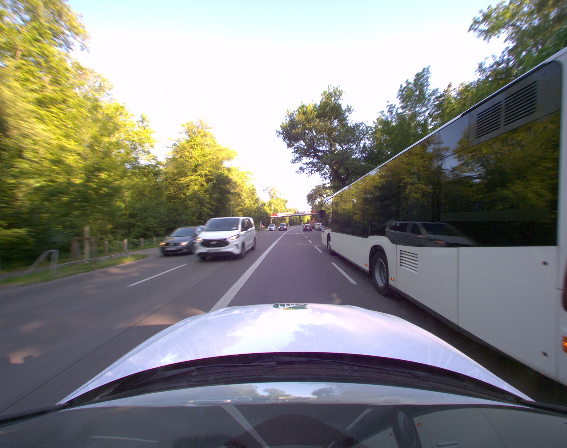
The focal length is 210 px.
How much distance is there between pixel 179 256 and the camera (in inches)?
428

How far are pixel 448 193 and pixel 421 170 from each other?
370 cm

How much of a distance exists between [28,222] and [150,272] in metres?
8.33

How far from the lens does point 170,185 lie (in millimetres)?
28306

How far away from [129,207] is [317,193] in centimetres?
5826

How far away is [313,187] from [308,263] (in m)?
68.7

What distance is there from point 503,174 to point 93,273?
1049cm

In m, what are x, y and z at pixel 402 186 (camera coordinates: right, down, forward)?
(3.62, -1.11, 6.68)

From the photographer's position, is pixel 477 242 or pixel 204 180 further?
pixel 204 180

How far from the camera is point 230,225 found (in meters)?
12.0

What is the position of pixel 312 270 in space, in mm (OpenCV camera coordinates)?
(825, 1543, 6909)

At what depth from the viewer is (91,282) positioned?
242 inches

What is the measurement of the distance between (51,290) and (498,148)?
995cm

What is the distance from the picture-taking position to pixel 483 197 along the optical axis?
2.19 metres

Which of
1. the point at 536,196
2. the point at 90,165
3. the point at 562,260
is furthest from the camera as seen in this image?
the point at 90,165

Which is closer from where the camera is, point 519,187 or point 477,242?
point 519,187

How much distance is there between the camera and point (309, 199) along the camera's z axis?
74.8m

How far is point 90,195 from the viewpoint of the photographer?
8.01 m

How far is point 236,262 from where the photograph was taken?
8618 millimetres

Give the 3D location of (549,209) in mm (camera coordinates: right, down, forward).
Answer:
(1904, -98, 1543)

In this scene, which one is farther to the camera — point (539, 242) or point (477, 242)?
point (477, 242)

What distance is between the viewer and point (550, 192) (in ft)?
5.92

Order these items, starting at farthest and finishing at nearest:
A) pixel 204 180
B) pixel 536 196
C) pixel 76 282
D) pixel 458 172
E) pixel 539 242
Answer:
1. pixel 204 180
2. pixel 76 282
3. pixel 458 172
4. pixel 536 196
5. pixel 539 242
